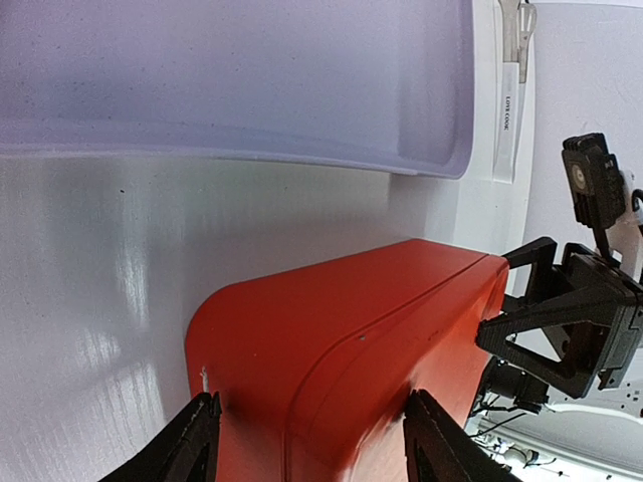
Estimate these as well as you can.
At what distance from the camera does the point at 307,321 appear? about 100 mm
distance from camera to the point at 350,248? about 169 mm
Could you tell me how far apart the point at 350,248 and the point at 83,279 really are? about 121 mm
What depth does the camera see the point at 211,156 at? about 96 mm
